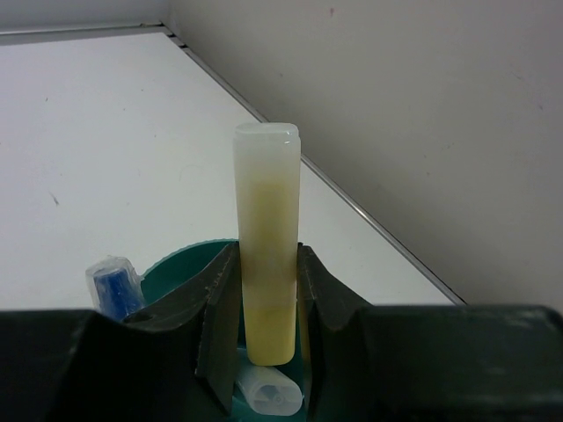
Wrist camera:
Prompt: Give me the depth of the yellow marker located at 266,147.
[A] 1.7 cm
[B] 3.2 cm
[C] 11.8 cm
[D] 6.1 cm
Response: [C]

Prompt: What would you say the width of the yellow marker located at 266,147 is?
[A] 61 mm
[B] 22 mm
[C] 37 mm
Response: [B]

